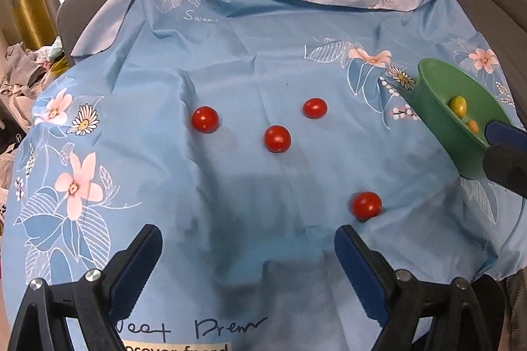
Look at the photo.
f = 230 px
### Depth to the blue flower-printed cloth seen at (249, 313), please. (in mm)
139 millimeters

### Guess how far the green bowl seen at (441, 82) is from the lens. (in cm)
27.6 centimeters

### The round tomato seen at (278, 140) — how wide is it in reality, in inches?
1.1 inches

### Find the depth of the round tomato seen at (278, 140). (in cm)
23.5 centimeters

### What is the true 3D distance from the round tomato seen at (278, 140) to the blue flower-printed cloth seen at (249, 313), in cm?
16.4 centimeters

